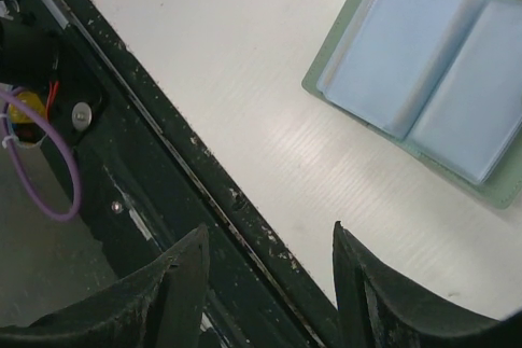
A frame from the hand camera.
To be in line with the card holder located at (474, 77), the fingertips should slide 11.0 cm to the right.
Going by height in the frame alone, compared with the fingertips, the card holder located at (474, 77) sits higher.
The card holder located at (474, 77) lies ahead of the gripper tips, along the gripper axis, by 11.2 cm.
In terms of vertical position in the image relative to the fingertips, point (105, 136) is further up.
